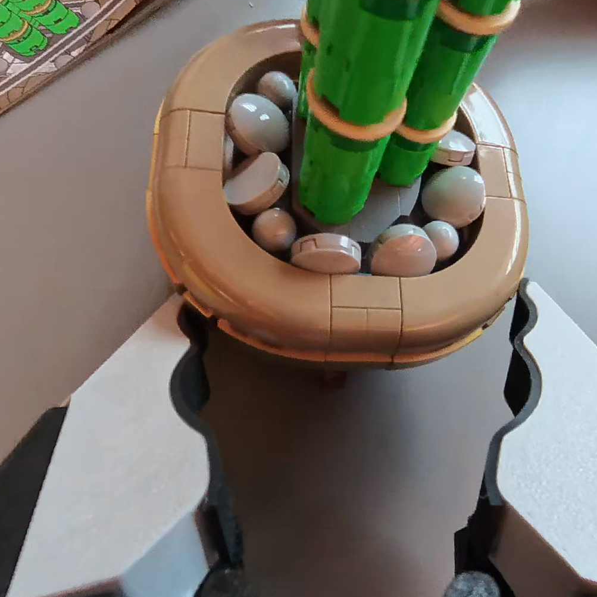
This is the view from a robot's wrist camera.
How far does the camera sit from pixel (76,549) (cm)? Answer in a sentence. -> Along the camera's viewing axis, pixel (76,549) is 6.8 cm out.
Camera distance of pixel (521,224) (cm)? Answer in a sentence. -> The estimated depth of pixel (521,224) from the camera is 11.8 cm.
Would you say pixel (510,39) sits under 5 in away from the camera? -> No.
